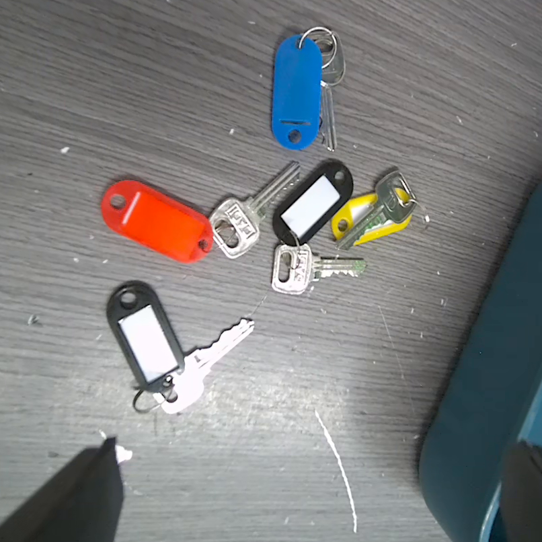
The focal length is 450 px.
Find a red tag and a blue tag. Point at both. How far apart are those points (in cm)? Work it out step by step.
Red tag: at (145, 216), depth ≈ 19.3 cm
Blue tag: at (298, 64), depth ≈ 20.8 cm
Offset in the image plane ≈ 9.2 cm
Depth offset = 20.8 - 19.3 = 1.5 cm
Distance = √(offset in the image plane² + depth offset²) = √(9.2² + 1.5²) = 9.3 cm
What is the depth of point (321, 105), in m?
0.221
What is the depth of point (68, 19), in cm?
17.7
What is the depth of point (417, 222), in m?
0.253
